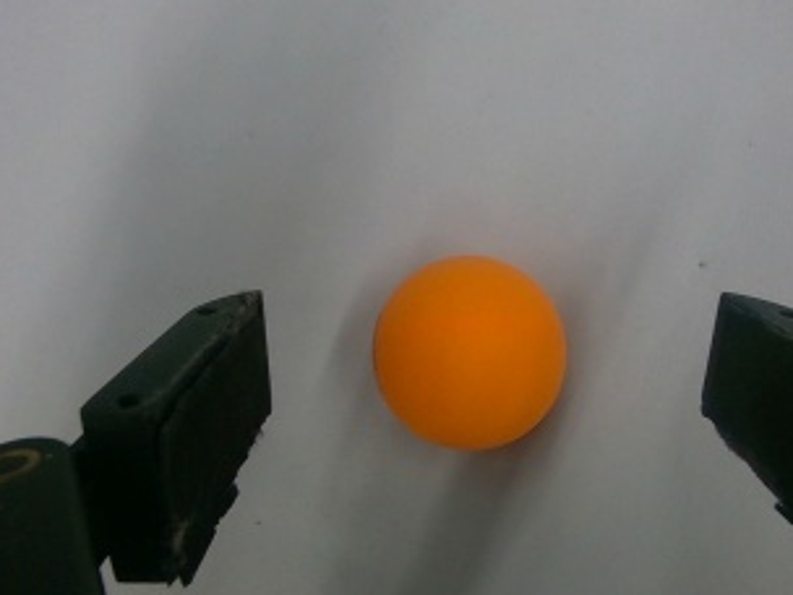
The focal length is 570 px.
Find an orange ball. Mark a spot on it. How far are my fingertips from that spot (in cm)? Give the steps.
Where the fingertips would meet: at (486, 324), depth ≈ 11.4 cm
Orange ball: at (470, 332), depth ≈ 10.6 cm
Ahead = object depth − fingertip depth = 10.6 − 11.4 = -0.8 cm
Right of the fingertips ≈ -0.4 cm
Down from the fingertips ≈ 0.1 cm
Total distance = √(ahead² + right² + down²) = √((-0.8)² + (-0.4)² + 0.1²) = 0.9 cm
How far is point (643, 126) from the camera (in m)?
0.139
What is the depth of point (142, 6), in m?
0.151
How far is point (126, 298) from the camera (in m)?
0.151
